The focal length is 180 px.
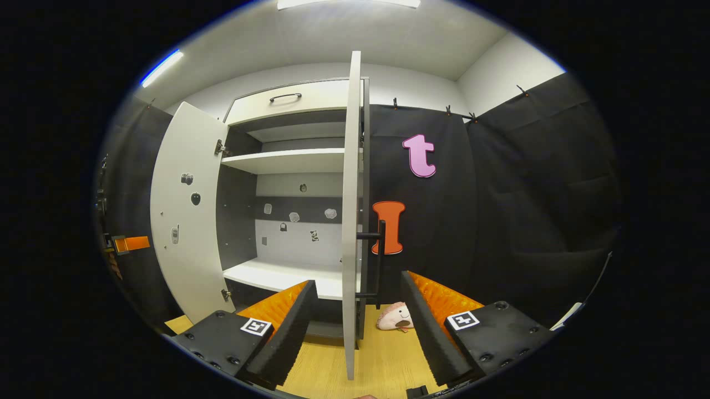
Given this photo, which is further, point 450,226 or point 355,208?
point 450,226

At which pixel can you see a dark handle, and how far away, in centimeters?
(298, 95), 43.7 centimeters

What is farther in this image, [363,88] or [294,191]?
[294,191]

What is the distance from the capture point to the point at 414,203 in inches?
33.91

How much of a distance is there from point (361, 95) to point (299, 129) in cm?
26.7

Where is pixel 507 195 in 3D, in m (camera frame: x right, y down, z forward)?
(0.761, -0.049, 0.650)

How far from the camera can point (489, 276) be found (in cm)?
66.7

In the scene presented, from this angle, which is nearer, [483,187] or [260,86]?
[483,187]

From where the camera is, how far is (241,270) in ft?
1.615

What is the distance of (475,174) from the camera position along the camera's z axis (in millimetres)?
840

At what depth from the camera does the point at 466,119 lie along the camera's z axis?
0.896m

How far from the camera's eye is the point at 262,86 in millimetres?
1282

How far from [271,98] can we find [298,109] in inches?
4.92

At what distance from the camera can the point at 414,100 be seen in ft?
4.161

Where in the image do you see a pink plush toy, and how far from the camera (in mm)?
(395,317), 593 mm

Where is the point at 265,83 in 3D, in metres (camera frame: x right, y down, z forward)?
(-0.967, -1.460, 1.292)

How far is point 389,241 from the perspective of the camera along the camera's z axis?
85.5 centimetres

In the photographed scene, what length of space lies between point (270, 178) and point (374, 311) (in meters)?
0.907

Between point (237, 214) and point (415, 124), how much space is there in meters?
1.033
